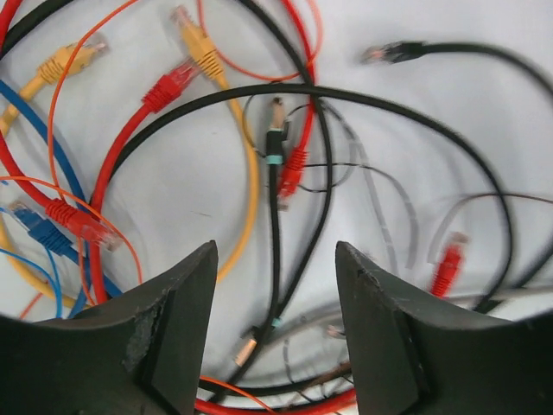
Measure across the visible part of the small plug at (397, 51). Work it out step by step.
Physical span ≈ 3.9 cm
Edges: (361, 56), (423, 49)
Span in pixels = √((423 − 361)² + (56 − 49)²) = 62 px
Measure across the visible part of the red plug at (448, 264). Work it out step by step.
Physical span ≈ 1.3 cm
Edges: (440, 261), (459, 269)
Span in pixels = √((459 − 440)² + (269 − 261)²) = 21 px
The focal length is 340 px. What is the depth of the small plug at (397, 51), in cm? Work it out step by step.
Distance = focal length × physical span ÷ span in pixels = 340 × 3.9 ÷ 62 = 21.4 cm
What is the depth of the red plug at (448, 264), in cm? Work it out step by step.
Distance = focal length × physical span ÷ span in pixels = 340 × 1.3 ÷ 21 = 21.0 cm
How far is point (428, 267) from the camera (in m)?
0.252
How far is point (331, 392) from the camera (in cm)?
25.7
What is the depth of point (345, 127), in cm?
23.0
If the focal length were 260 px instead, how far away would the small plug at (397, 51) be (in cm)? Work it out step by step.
Distance = focal length × physical span ÷ span in pixels = 260 × 3.9 ÷ 62 = 16.4 cm
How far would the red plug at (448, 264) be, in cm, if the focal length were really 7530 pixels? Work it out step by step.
Distance = focal length × physical span ÷ span in pixels = 7530 × 1.3 ÷ 21 = 466.1 cm
